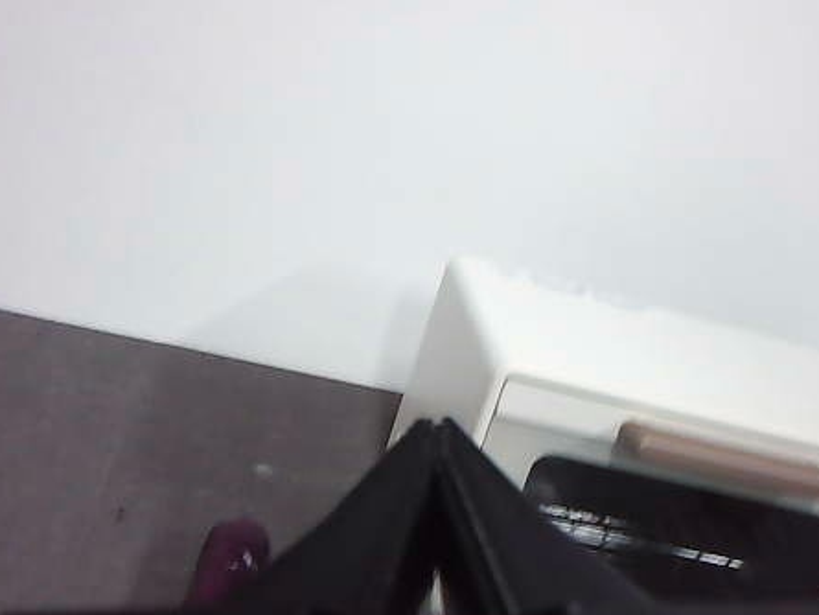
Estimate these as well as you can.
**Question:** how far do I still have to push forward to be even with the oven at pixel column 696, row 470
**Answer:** That'd be 29 centimetres.

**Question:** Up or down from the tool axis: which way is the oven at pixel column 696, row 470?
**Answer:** Go down.

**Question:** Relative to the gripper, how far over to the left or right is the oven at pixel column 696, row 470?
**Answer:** Probably 14 centimetres right.

